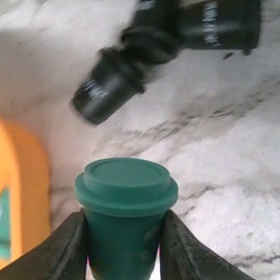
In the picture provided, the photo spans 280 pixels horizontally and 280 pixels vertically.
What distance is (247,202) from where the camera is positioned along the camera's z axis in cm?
23.0

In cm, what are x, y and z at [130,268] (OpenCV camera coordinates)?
(-0.4, 4.5, 12.9)

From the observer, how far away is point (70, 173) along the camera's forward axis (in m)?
0.26

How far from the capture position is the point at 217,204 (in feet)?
0.77

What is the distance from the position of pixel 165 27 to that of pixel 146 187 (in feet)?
0.41

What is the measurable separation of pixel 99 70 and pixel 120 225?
0.405 feet

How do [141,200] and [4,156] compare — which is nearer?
[141,200]

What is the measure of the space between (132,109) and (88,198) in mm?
136

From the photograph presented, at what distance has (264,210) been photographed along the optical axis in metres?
0.23

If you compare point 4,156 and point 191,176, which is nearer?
point 191,176

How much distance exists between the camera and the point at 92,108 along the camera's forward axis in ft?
0.75

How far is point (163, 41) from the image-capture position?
214 mm

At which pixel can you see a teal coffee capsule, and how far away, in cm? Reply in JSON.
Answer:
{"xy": [124, 217], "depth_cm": 11.8}

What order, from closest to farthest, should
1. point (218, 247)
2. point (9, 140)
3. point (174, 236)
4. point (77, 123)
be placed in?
point (174, 236), point (9, 140), point (218, 247), point (77, 123)

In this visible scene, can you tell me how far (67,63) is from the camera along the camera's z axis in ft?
0.85

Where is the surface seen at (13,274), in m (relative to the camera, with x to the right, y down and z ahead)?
(-0.029, 0.030, 0.082)

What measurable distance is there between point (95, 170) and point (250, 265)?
14.5cm

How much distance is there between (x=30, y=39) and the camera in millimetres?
267
